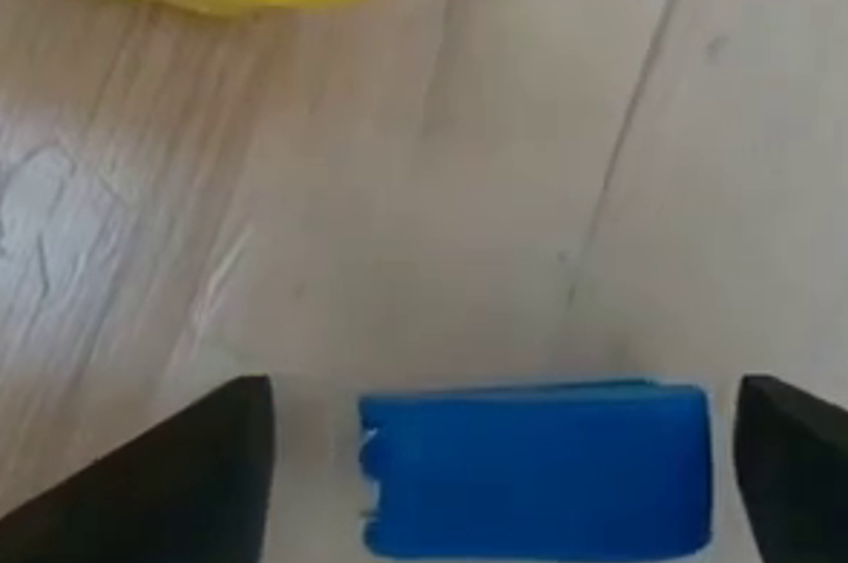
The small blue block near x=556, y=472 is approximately 1.8cm in width.
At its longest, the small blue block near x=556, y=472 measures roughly 3.7cm.
